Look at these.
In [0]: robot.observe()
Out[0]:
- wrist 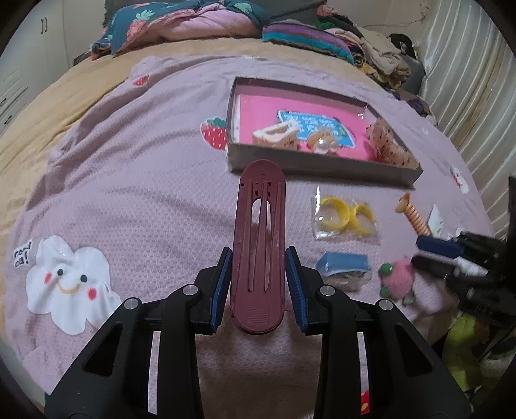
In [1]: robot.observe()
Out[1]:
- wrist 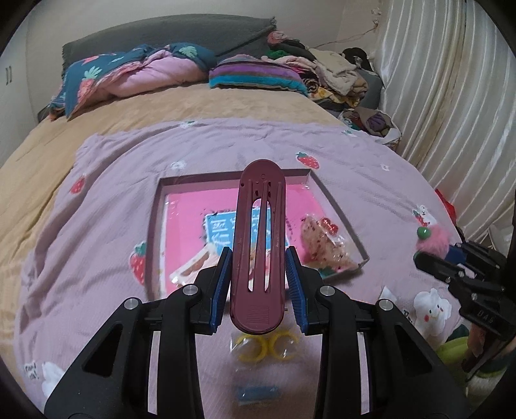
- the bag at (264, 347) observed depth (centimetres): 18.6
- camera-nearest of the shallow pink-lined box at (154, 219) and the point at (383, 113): shallow pink-lined box at (154, 219)
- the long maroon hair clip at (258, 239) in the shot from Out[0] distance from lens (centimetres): 11.8
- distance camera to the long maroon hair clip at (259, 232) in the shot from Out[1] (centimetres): 12.2
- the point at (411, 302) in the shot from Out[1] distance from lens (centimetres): 23.5
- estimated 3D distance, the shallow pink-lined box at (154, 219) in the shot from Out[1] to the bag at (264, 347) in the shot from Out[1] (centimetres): 23.7
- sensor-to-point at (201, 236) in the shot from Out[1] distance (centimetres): 29.6
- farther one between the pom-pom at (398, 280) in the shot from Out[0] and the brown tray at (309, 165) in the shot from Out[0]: brown tray
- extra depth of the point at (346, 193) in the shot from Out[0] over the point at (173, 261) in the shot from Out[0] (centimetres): 7.5
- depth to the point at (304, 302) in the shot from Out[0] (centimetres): 7.3
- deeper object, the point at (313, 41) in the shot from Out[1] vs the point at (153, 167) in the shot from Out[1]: point at (313, 41) in the shot from Out[1]
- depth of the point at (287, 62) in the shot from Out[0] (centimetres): 53.7
